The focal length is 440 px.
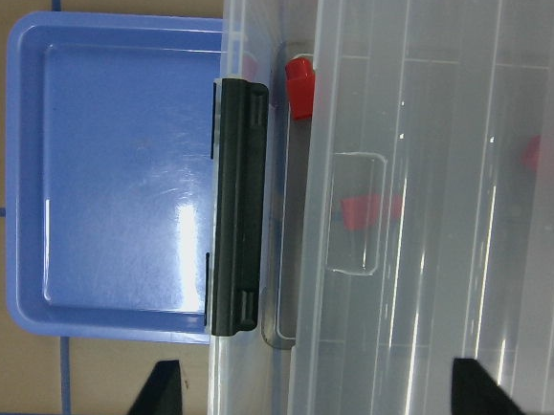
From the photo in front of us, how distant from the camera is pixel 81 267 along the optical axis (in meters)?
0.492

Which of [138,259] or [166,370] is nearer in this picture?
[166,370]

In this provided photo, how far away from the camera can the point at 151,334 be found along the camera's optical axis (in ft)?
1.549

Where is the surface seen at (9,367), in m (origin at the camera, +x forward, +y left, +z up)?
(0.508, 0.303, -0.182)

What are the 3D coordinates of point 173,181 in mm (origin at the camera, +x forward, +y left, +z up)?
(479, 111, 28)

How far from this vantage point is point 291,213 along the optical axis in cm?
47.2

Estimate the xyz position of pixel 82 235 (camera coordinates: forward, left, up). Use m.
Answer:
(0.488, 0.212, -0.031)

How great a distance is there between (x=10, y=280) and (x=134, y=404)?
427mm

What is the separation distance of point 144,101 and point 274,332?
0.284 metres

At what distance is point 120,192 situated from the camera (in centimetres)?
48.2

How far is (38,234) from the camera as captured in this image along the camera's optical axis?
0.485 metres

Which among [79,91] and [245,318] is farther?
[79,91]

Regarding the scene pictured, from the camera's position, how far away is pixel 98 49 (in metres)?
0.470

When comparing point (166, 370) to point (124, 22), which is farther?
point (124, 22)

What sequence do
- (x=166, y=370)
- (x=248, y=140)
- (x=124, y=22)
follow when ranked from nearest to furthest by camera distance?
(x=166, y=370) < (x=248, y=140) < (x=124, y=22)

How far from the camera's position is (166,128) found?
47.3 cm

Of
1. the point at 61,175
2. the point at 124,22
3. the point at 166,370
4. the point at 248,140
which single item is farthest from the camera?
the point at 61,175

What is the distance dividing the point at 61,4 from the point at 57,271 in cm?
28.7

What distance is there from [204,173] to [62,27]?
0.667 feet

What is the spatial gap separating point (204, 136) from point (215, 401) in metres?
0.266

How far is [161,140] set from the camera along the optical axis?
475 mm

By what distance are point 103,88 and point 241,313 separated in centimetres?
30.2

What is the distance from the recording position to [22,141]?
0.460 metres
